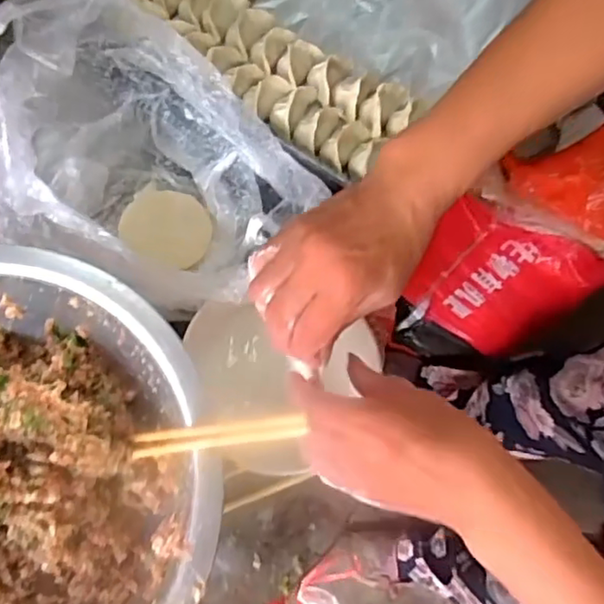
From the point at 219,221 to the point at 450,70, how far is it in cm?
27.1

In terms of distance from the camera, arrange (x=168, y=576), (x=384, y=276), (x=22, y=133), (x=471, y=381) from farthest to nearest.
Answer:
(x=471, y=381) → (x=22, y=133) → (x=168, y=576) → (x=384, y=276)

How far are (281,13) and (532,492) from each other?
1.575 ft

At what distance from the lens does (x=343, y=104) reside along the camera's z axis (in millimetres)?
547

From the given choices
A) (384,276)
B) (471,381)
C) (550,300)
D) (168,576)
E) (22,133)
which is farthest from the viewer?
(471,381)

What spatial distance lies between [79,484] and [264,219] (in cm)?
24.9

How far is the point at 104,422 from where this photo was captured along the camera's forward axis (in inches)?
17.57

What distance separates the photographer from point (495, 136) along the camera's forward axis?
35.3cm

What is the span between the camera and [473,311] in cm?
110.8

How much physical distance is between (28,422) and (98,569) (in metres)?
0.121

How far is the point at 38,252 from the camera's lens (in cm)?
41.4

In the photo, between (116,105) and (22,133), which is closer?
(22,133)

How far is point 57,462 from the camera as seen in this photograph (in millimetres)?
390

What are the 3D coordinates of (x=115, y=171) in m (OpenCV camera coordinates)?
(-0.176, -0.123, 0.540)

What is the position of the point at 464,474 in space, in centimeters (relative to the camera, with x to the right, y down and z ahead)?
(8.2, 9.1, 34.0)

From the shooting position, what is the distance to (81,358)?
1.513 ft

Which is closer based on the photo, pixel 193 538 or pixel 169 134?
pixel 193 538

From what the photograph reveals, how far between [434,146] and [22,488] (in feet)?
1.097

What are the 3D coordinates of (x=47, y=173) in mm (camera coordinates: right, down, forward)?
(-236, -120, 523)

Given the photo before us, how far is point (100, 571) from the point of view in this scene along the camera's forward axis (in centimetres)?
41.9

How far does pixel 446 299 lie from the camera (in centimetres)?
112.4

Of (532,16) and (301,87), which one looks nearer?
(532,16)

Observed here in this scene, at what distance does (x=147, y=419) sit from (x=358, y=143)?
0.979 feet
